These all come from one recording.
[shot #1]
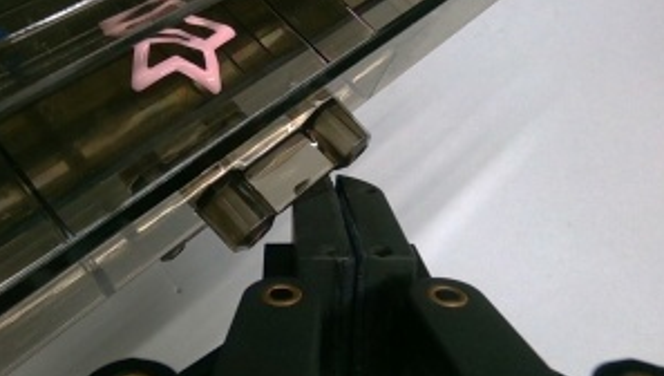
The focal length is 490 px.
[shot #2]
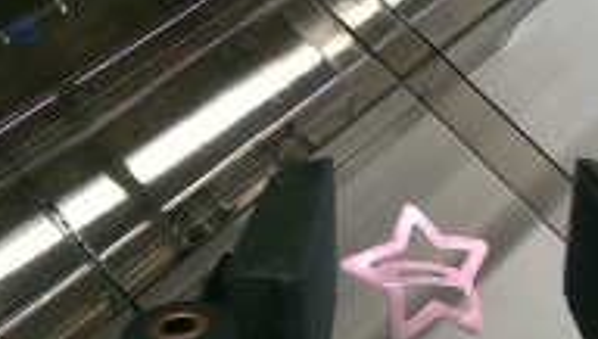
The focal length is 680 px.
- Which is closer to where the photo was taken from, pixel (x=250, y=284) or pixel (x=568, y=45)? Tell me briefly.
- Closer: pixel (x=250, y=284)
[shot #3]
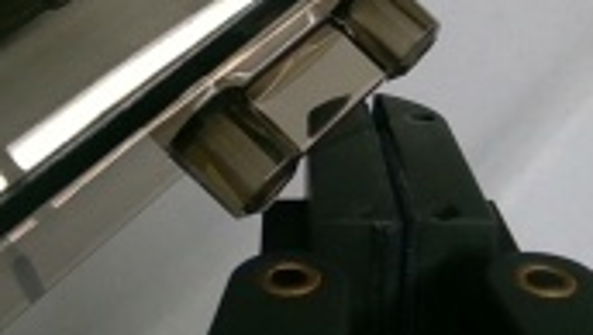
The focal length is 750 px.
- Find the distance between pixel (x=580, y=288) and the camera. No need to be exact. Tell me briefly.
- 3 inches, roughly.
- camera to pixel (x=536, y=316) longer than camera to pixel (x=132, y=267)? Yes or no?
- No.
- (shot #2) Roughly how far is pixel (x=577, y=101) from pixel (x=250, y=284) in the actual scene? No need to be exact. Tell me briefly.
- 8 inches or so.
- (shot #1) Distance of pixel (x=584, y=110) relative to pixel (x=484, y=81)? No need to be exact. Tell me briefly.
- approx 2 inches
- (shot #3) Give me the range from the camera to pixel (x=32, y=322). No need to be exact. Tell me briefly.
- Looks like 6 inches.
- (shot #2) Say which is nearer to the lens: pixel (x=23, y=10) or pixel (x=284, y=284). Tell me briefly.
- Should be pixel (x=284, y=284).
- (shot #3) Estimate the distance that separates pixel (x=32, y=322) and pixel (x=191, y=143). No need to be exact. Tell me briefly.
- Straight line: 4 inches.
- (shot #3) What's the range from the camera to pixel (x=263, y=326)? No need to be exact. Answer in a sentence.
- It's roughly 3 inches from the lens.
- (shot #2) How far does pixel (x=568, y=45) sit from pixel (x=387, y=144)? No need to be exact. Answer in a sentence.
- I get 3 inches.
